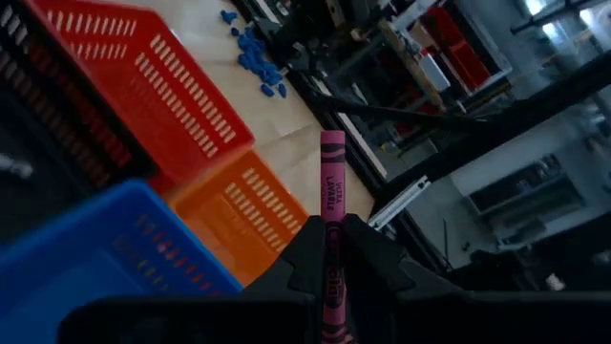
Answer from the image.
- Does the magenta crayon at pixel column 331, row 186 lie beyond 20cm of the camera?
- No.
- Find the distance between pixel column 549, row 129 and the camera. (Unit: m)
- The depth is 3.659m.
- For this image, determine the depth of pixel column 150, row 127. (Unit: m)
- Approximately 0.280m.
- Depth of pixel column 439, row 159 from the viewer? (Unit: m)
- Looks like 0.554m.
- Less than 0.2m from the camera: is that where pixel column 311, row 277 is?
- Yes.
